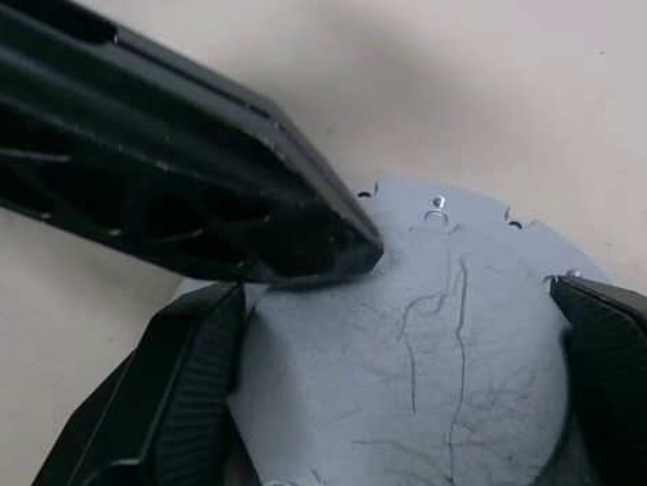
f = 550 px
Point (299, 230) lies at roughly 87 millimeters from the camera.
Point (289, 378) appears at a camera distance of 86 millimeters.
From the lens, point (646, 348) is about 69 millimeters away.
From the viewpoint of this photo, point (3, 357) is 125 millimeters away.
Point (393, 194) appears at a camera distance of 109 millimeters.
The camera sees point (342, 352) at a depth of 88 millimeters.
Looking through the camera, point (256, 461) is about 79 millimeters away.
